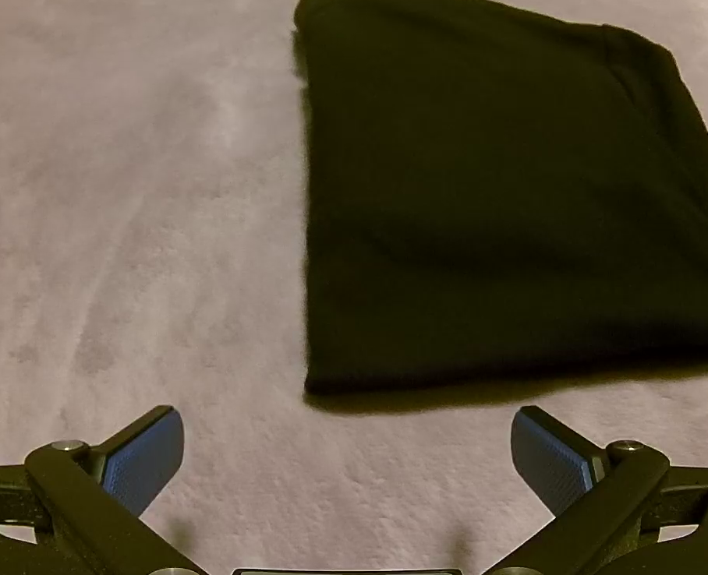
Input: How much distance separates the camera from the spot at pixel <701, 445>?
Output: 21.5 cm
Input: How much distance separates the camera from the spot at pixel <161, 245>?
Output: 25.9 cm
Input: How much distance separates the camera from the spot at pixel <401, 132>?
Output: 26.6 cm
Input: How much distance separates the camera from the spot at pixel <527, 48>?
Output: 31.3 cm
Input: How much distance separates the camera from the spot at pixel <675, 30>?
Output: 40.5 cm
Input: How much distance separates the camera from the spot at pixel <29, 423>?
Output: 20.8 cm
Input: Depth reading at the spot at pixel <236, 98>?
Output: 32.1 cm
Input: Measure the straight-line distance from the spot at pixel <527, 48> to the spot at pixel <29, 423>.
Output: 32.6 cm
